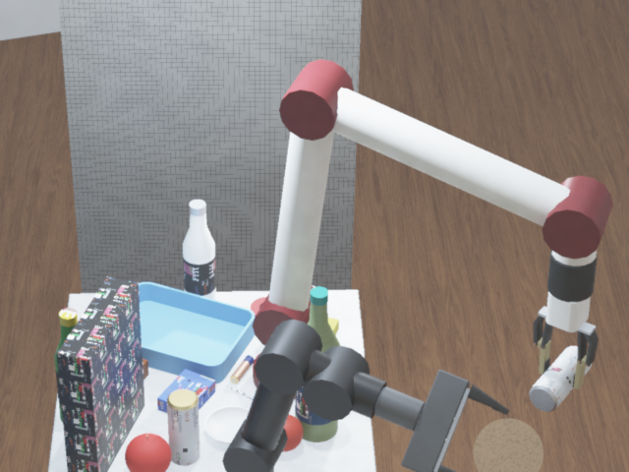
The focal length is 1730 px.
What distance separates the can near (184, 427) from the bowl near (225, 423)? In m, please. 0.15 m
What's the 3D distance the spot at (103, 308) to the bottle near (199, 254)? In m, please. 0.39 m
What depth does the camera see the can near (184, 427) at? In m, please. 2.89 m
